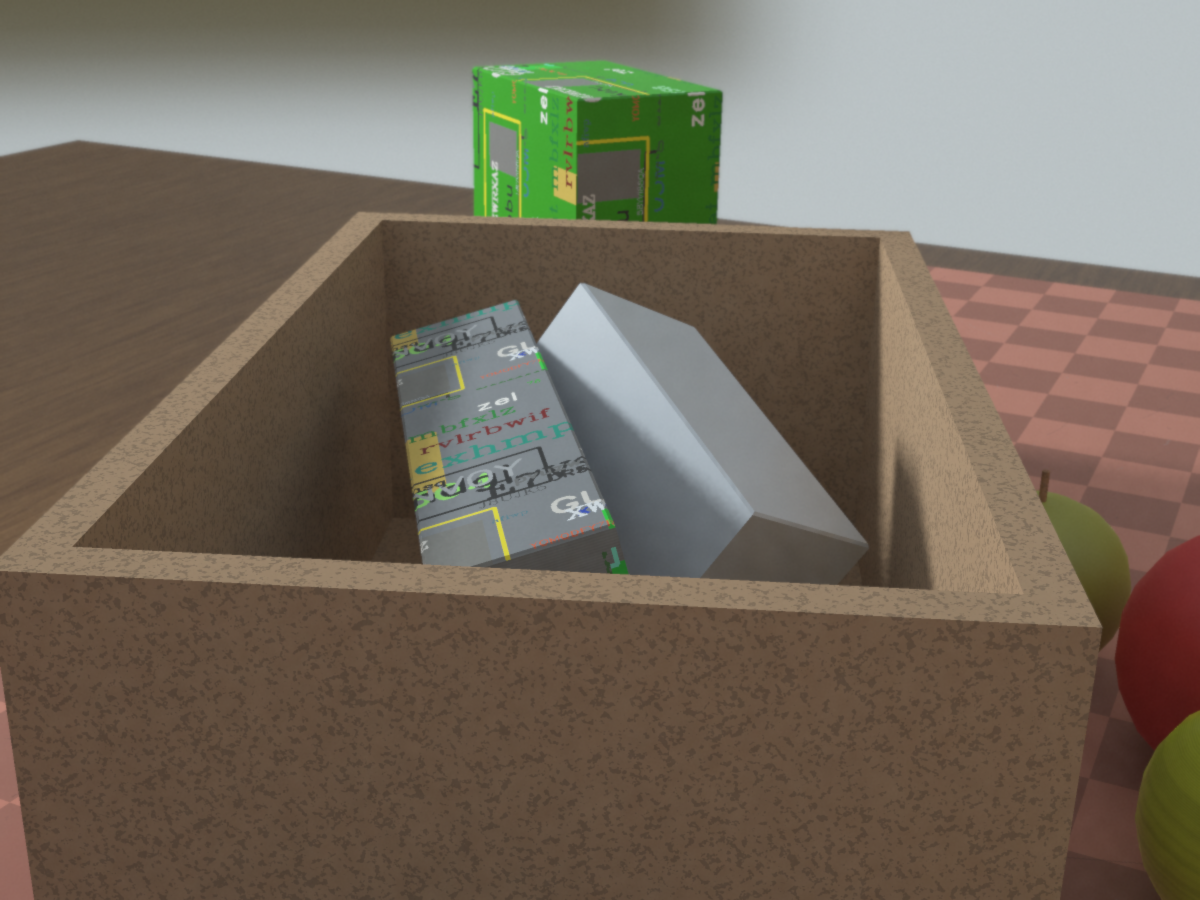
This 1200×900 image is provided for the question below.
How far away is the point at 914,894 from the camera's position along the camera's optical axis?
0.286 m

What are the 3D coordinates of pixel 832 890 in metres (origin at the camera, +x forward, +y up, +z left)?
(0.287, -0.084, -0.044)

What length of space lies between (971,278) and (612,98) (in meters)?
0.440

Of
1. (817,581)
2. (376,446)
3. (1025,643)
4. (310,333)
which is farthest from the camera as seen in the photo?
(376,446)

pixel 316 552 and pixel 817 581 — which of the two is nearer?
pixel 817 581

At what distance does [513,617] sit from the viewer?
0.271m

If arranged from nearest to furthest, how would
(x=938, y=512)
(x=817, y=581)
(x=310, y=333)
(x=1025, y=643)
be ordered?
1. (x=1025, y=643)
2. (x=938, y=512)
3. (x=817, y=581)
4. (x=310, y=333)

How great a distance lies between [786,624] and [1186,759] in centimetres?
14.0

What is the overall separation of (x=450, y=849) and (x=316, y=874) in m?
0.028

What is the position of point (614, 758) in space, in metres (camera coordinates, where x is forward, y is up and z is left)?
(0.280, -0.057, -0.003)

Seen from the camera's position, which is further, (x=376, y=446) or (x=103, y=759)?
(x=376, y=446)

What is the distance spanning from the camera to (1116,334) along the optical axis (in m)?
0.842

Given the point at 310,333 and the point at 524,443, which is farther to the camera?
the point at 310,333

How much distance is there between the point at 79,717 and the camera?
28.6cm

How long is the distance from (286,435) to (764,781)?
0.203 meters

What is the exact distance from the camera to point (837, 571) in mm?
419

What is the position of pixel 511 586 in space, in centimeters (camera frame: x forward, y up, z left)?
(27.4, -2.5, 1.6)

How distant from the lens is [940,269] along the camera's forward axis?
96.9 centimetres

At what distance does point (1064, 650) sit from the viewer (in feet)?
0.870

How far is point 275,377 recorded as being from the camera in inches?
16.41

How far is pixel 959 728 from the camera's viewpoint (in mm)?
272

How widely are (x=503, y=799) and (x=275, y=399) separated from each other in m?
0.170

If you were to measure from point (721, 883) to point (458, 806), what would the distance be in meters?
0.052
